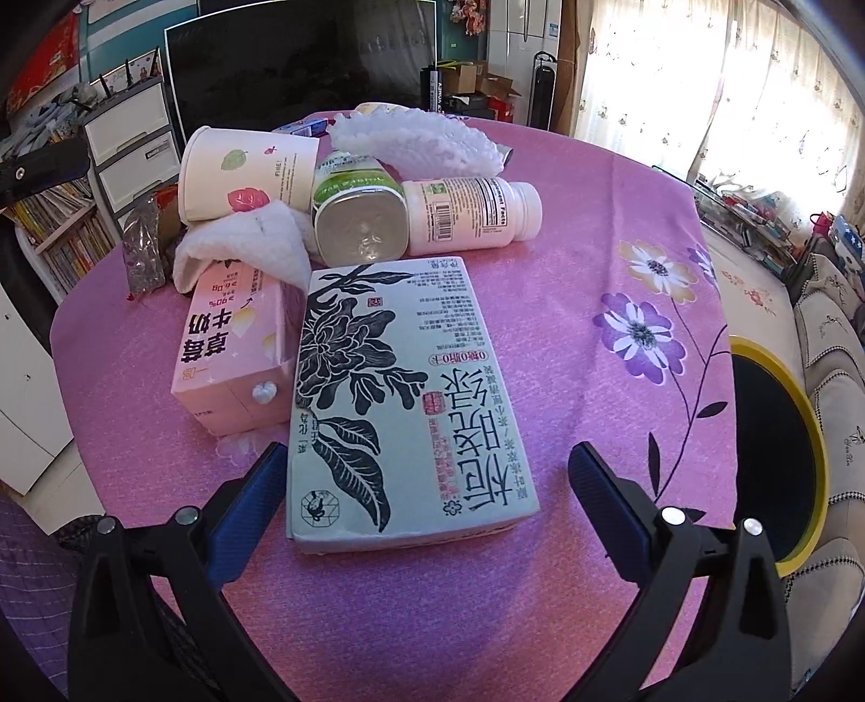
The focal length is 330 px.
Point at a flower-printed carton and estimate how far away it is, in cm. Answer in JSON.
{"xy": [406, 449], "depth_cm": 9.4}
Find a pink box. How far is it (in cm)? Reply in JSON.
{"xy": [241, 337], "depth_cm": 11.3}
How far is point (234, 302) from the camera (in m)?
0.12
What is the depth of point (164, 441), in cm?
12.0
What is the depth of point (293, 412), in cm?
10.1
